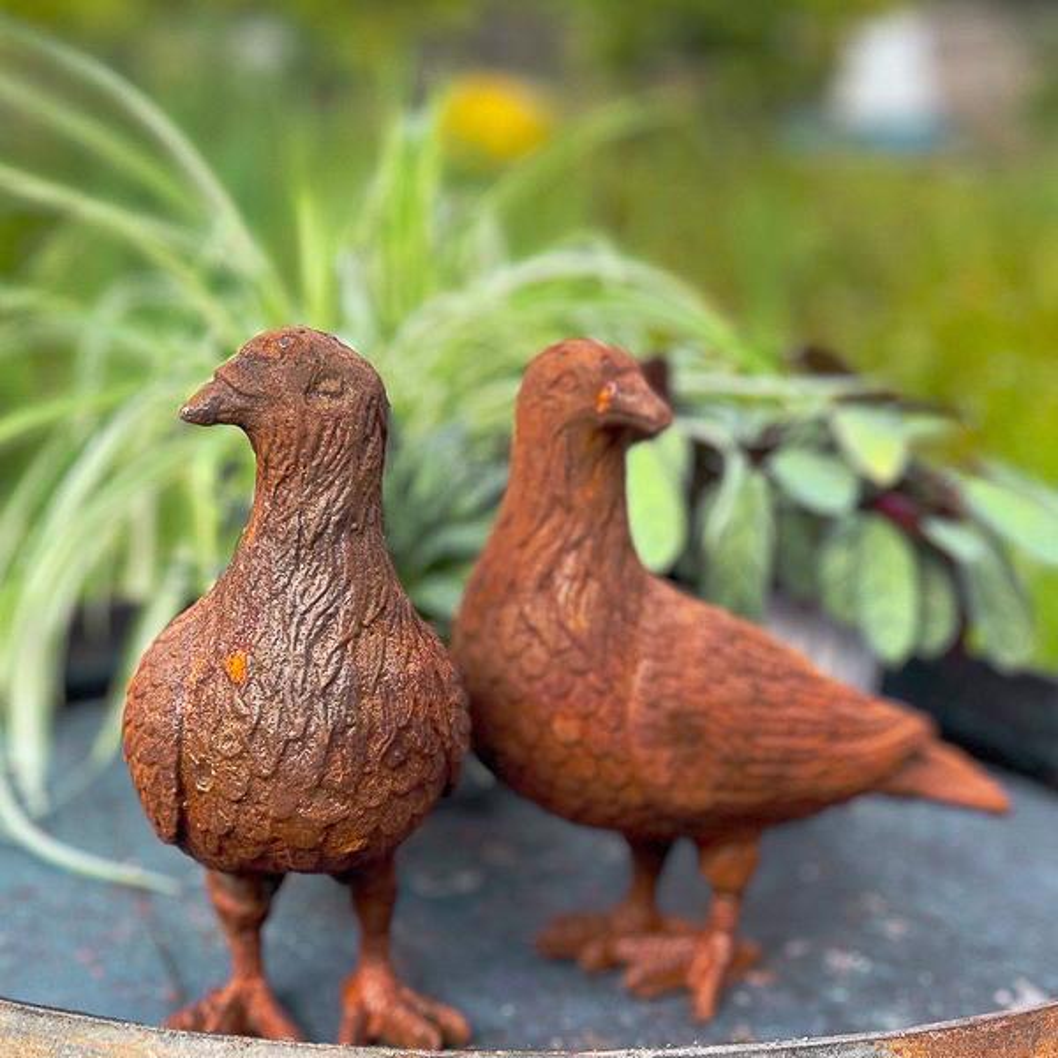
Operator: How far off is point 194,804 from whoever took this picture? (in millimeters) Roughly is fine. Just the number.
Robot: 704
Operator: What's the distance from my viewpoint to the rusty metal bird statue at pixel 298,693? (in millimeters) Roughly is fine. Just the number.
Robot: 691
Operator: what depth is point 314,785 at
(in millimeters) Roughly is fine. Just the number.
Robot: 694
Operator: Tell me the distance from the viewpoint to point 191,688. (in millimeters) Roughly is fine. Just the number.
Robot: 700
